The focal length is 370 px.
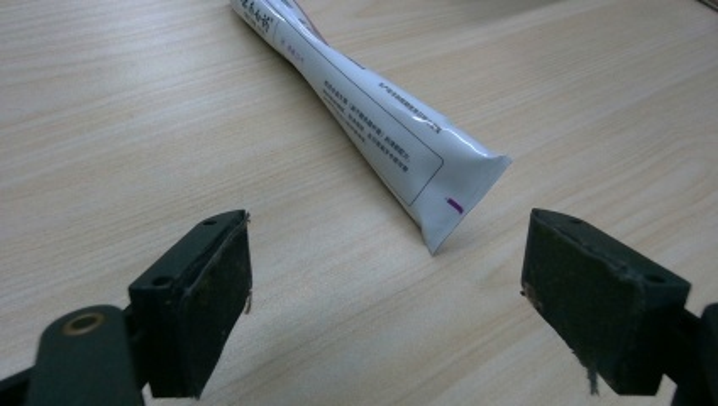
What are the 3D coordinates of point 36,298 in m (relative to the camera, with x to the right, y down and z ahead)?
(-0.108, 0.032, 0.122)

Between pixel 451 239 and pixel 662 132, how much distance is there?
0.152 meters

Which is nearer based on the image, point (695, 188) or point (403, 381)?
point (403, 381)

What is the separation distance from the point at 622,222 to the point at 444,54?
13.1cm

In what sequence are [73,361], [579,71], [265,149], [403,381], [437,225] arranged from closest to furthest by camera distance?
1. [73,361]
2. [403,381]
3. [437,225]
4. [265,149]
5. [579,71]

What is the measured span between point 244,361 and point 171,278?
0.228 feet

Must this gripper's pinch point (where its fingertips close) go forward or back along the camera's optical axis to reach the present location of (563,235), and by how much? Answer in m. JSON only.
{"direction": "back", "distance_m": 0.033}

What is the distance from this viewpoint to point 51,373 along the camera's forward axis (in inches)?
1.94

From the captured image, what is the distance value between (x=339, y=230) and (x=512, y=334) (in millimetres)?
76

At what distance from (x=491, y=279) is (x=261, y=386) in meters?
0.093

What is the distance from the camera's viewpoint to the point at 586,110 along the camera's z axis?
0.207m

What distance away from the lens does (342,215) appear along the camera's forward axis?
15.4 centimetres

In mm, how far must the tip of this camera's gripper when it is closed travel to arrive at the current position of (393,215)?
43

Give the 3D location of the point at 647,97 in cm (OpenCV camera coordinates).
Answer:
(17.4, -6.4, 22.0)

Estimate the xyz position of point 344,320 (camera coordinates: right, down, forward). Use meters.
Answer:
(-0.005, 0.042, 0.131)

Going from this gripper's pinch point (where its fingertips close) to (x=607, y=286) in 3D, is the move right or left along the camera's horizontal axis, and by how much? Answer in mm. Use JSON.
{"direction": "right", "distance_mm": 37}

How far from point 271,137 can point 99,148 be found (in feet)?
0.239

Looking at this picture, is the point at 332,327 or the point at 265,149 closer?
the point at 332,327

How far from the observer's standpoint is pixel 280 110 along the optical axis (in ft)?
0.592

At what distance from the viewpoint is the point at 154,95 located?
177 mm

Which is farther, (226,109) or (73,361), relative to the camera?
(226,109)

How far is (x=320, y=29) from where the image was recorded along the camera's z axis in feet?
0.721

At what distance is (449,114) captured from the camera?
193 millimetres

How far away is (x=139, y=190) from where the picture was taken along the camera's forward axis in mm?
149

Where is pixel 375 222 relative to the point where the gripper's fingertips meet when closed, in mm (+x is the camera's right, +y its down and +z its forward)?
(-3, 1, 40)

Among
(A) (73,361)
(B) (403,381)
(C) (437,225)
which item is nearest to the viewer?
(A) (73,361)

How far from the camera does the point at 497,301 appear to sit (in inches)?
5.55
